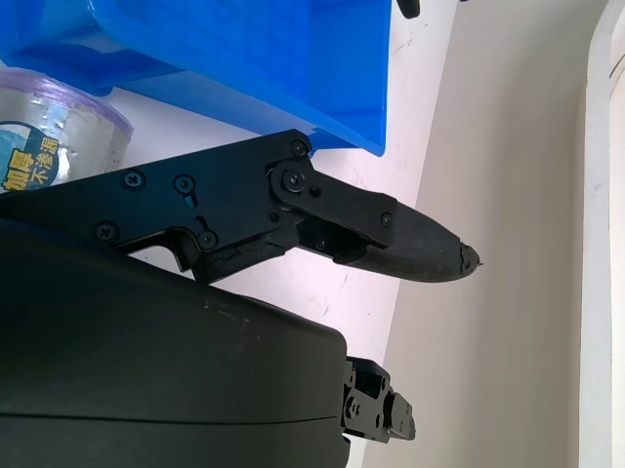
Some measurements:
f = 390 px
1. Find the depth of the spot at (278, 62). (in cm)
The depth is 32.5 centimeters.
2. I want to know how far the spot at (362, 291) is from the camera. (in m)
It's 0.465 meters away.
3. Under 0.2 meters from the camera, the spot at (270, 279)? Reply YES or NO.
NO
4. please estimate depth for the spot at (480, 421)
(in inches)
It's about 19.7 inches away.
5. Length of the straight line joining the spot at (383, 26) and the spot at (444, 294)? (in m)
About 0.373 meters apart.
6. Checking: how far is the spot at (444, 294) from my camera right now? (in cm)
I'd estimate 55.8 centimeters.
